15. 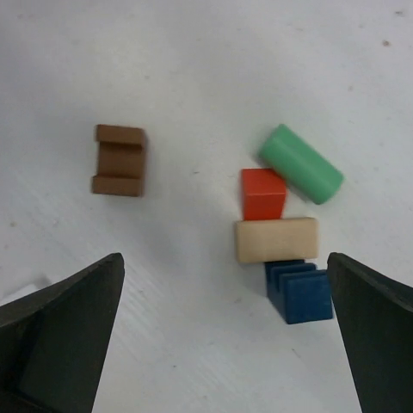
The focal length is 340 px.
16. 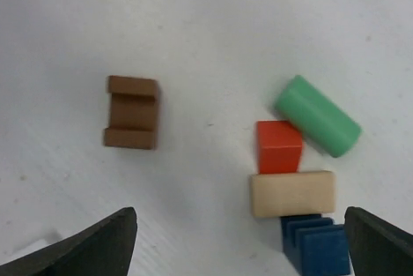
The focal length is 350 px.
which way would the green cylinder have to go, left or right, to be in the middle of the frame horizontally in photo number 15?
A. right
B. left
B. left
